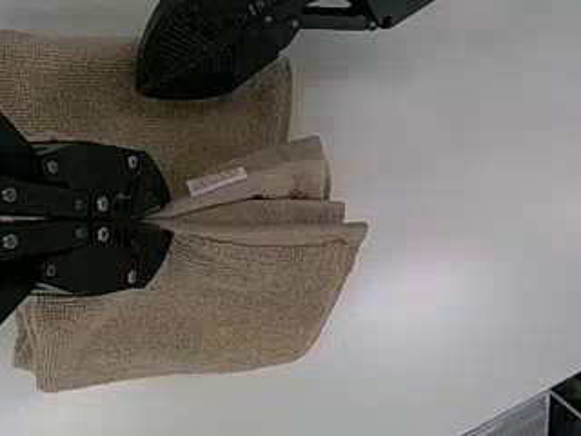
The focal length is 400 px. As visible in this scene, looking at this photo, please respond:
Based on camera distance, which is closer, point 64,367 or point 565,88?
point 64,367

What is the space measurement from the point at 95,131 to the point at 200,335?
0.153m

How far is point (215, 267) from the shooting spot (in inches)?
10.09

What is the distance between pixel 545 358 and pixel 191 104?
1.688ft

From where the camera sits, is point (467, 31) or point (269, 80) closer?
point (269, 80)

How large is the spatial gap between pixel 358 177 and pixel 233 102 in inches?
4.71

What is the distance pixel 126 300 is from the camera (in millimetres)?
252

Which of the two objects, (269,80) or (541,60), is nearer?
(269,80)

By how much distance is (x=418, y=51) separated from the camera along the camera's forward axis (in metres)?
0.313

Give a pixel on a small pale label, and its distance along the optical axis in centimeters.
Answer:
(216, 182), 22.6 centimeters

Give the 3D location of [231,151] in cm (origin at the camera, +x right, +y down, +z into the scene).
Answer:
(-4.0, -4.5, 27.1)

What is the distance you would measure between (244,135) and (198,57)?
69 millimetres

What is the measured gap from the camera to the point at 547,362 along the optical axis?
19.22 inches

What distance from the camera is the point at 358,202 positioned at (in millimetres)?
331

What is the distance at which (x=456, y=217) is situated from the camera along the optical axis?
372 millimetres

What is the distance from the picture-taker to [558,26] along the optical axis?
1.161 ft

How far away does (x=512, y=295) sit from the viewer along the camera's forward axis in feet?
1.413

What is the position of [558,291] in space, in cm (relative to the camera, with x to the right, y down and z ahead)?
(32.1, 8.8, 45.8)
